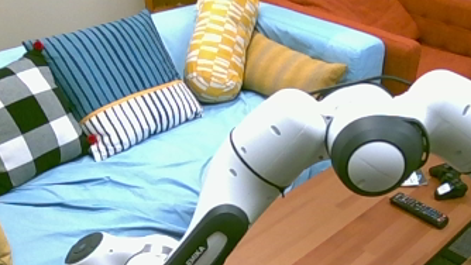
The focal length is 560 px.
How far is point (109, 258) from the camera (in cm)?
83.9
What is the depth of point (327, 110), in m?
0.745
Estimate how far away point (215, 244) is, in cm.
75.0
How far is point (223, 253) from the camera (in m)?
0.758
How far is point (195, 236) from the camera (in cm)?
74.3
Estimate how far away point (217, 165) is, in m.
0.765
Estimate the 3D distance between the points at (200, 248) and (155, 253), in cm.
12.5
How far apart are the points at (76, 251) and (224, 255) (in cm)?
24.8
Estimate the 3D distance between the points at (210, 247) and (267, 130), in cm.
17.4
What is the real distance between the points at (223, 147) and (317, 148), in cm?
13.1
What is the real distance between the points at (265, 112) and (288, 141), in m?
0.050
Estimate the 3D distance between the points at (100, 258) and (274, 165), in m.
0.305
